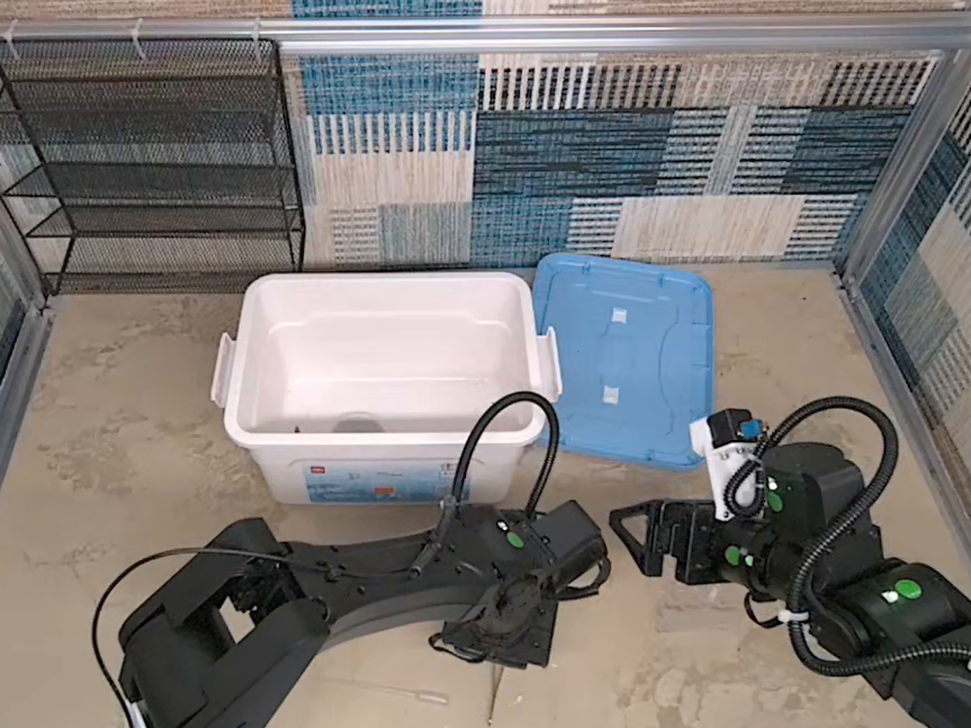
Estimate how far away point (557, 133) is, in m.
1.11
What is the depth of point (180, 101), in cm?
105.9
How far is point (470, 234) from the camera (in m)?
1.23
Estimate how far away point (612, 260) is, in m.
1.27
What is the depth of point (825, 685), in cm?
86.5
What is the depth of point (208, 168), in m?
1.13
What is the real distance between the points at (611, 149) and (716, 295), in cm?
26.5
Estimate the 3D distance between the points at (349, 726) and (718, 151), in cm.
84.8
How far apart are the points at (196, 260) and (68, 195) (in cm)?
19.5
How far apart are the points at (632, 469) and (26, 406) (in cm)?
77.2
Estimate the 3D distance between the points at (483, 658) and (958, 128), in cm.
86.9
